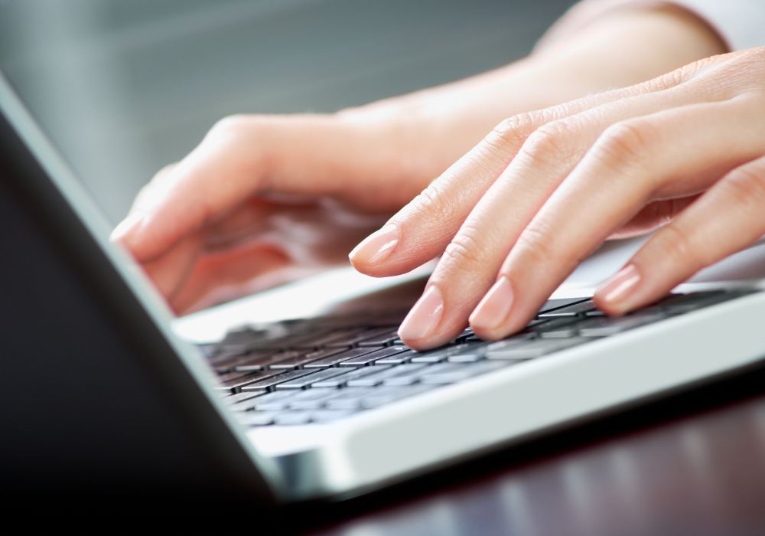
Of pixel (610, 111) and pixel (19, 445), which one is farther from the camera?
pixel (610, 111)
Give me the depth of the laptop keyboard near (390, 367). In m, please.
about 0.337 m
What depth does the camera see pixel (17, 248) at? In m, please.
about 0.280 m
